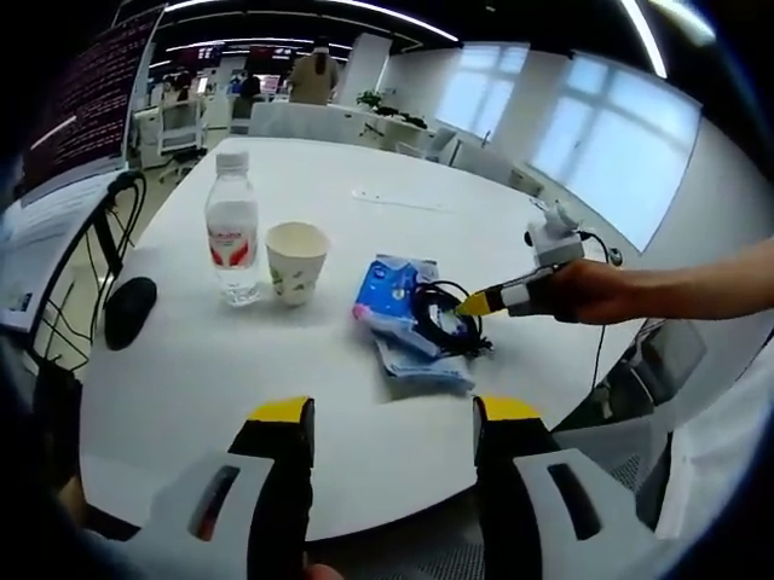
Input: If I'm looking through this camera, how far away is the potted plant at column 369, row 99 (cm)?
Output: 297.1 cm
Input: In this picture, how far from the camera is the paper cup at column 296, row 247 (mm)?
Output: 266 mm
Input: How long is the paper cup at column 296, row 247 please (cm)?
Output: 9.4 cm
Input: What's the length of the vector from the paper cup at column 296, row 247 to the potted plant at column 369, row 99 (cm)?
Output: 382.9 cm
